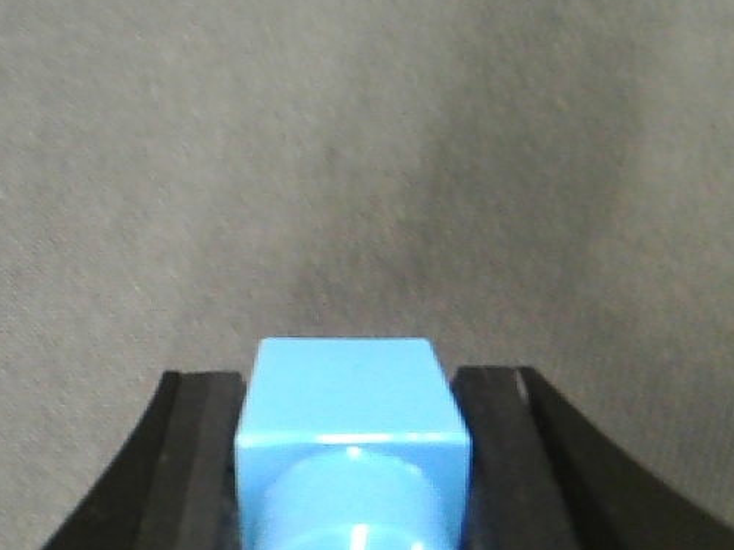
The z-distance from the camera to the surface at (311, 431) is 4 inches.
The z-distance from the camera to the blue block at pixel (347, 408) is 4 inches.
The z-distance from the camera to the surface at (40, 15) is 9 inches.
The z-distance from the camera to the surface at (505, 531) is 3 inches.
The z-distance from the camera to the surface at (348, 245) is 9 inches.
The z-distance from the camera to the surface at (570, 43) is 9 inches.
